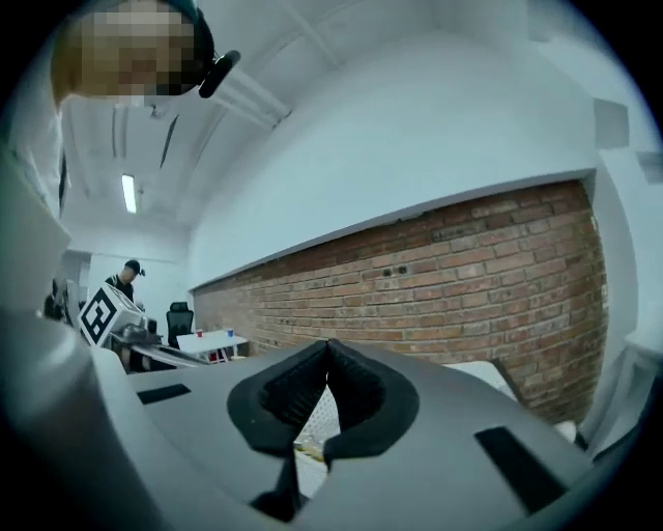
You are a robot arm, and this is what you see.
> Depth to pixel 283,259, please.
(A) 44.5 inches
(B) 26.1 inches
A
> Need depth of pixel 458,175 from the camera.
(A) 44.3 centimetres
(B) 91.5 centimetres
A
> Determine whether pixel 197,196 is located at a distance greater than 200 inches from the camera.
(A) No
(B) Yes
A
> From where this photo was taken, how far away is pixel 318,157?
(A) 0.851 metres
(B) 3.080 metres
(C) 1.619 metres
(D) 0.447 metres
A
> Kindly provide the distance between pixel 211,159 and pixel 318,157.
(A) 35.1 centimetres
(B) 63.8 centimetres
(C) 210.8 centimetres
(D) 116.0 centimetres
C
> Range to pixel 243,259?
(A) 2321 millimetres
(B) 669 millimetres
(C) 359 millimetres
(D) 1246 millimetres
D
